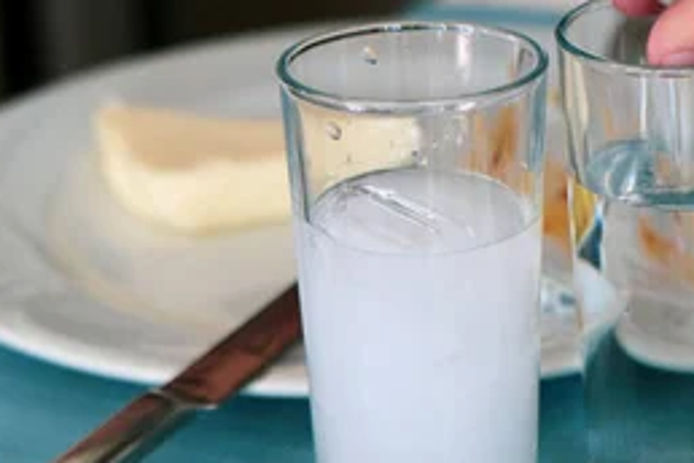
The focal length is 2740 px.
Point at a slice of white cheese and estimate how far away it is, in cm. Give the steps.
Pixel: (195, 168)
Opposite edges: (98, 146), (289, 189)
Apparent span = √((289 - 98)² + (189 - 146)²) = 196 px
True span ≈ 6.0 cm
Depth = focal length × true span / apparent span = 2740 × 6.0 / 196 = 83.9 cm
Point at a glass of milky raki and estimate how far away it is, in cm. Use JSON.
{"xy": [420, 305], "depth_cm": 59.7}
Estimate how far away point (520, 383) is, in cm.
61.9
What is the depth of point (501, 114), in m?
0.60
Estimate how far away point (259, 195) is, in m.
0.83
